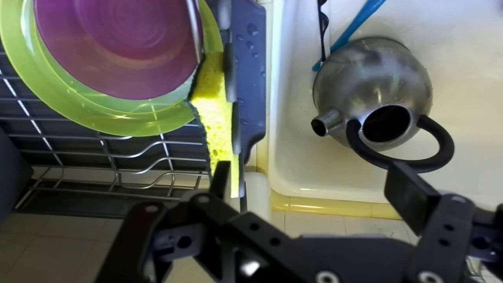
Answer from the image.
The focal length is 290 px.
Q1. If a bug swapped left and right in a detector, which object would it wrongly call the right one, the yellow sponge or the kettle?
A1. The yellow sponge

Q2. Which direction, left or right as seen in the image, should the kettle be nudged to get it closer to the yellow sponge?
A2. Left

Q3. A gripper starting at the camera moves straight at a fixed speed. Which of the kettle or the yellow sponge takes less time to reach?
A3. The yellow sponge

